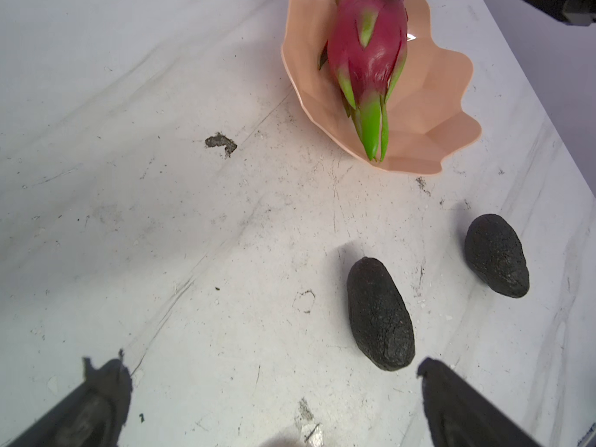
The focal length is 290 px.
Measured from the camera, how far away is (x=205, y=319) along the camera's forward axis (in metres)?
0.249

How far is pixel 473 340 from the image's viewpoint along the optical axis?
0.347 metres

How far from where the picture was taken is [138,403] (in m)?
0.218

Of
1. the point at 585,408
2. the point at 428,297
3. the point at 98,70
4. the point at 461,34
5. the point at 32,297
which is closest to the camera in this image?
the point at 32,297

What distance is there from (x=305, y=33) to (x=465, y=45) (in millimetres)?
347

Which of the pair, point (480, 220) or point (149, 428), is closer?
point (149, 428)

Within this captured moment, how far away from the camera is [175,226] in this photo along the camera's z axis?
25.8 cm

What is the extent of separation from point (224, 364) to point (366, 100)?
26.5cm

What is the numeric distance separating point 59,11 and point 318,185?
30.7 cm

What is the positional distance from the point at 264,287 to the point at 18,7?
1.122 ft

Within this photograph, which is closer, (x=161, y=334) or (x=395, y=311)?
(x=161, y=334)

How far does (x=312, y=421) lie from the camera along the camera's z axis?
26.1cm

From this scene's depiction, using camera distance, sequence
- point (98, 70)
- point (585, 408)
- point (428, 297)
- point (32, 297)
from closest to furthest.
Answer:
point (32, 297) < point (98, 70) < point (428, 297) < point (585, 408)

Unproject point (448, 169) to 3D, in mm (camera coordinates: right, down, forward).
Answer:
(200, -68, 404)

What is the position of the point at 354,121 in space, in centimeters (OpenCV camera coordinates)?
(5.8, -9.9, 30.6)

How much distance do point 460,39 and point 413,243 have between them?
1.227ft

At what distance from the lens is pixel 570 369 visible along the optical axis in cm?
39.0

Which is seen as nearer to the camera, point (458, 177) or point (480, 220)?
point (480, 220)

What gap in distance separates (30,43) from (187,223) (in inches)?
8.47

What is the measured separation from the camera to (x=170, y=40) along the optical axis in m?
0.303

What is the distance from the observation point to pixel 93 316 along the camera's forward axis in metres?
0.220

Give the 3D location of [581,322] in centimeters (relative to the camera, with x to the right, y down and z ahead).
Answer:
(37.7, 12.2, 42.0)

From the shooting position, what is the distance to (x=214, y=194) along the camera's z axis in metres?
0.278
